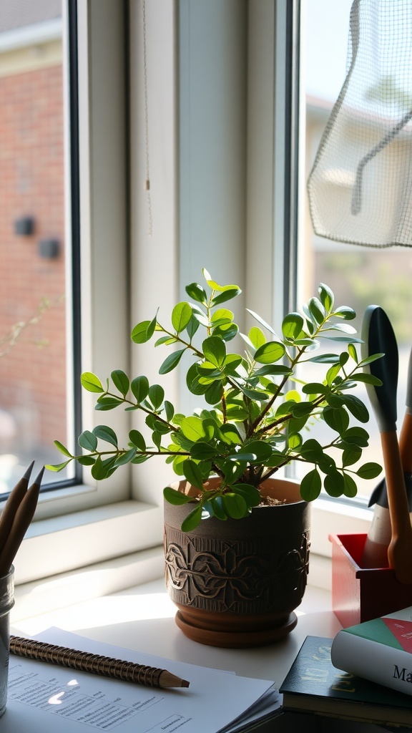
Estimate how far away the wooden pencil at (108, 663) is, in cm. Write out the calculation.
Edge pixels: (8, 643), (188, 686)
Physical size across the line of sight ≈ 18.8 cm
Size in the image = √((188 − 8)² + (686 − 643)²) = 185 px
Focal length ≈ 740 px
Depth = focal length × physical size ÷ size in the image = 740 × 18.8 ÷ 185 = 75.2 cm
